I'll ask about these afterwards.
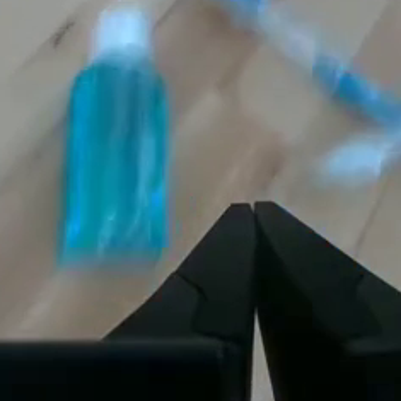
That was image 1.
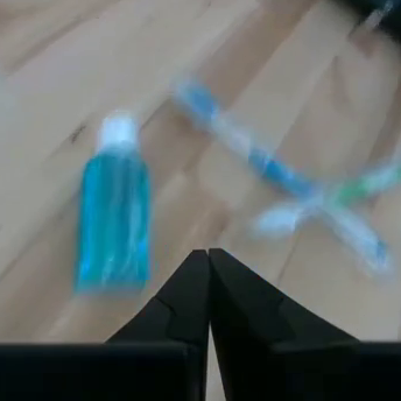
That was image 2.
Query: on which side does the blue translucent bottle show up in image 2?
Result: left
